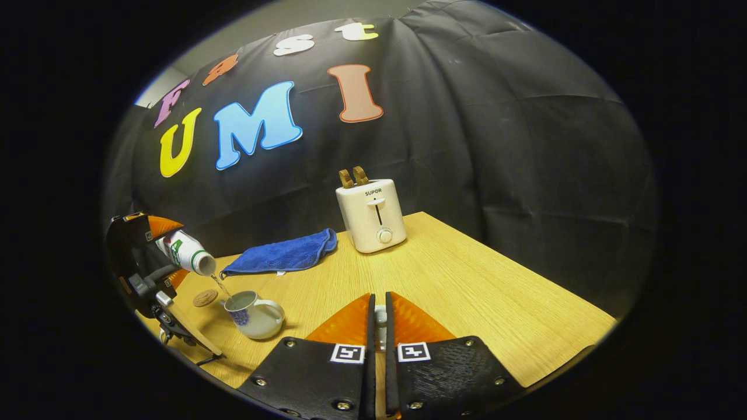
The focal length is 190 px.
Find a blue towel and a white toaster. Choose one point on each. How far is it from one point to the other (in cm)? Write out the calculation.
Blue towel: pixel (289, 255), depth ≈ 42.9 cm
White toaster: pixel (369, 202), depth ≈ 39.2 cm
Gap in the image plane ≈ 25.4 cm
Depth gap = 42.9 - 39.2 = 3.7 cm
Distance = √(gap in the image plane² + depth gap²) = √(25.4² + 3.7²) = 25.7 cm
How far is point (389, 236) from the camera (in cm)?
40.8
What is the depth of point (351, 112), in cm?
58.9
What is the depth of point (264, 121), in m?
0.513
